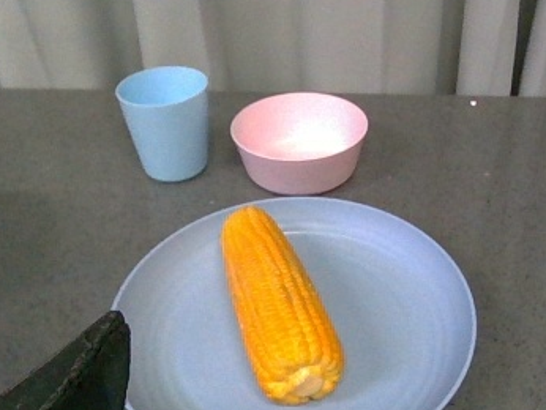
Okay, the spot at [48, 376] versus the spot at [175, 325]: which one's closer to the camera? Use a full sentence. Out of the spot at [48, 376] and the spot at [175, 325], closest to the camera is the spot at [48, 376].
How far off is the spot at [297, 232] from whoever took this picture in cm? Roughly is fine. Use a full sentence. The z-distance from the camera to the spot at [297, 232] is 48 cm.
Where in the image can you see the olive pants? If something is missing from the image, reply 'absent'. absent
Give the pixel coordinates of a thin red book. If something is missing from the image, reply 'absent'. absent
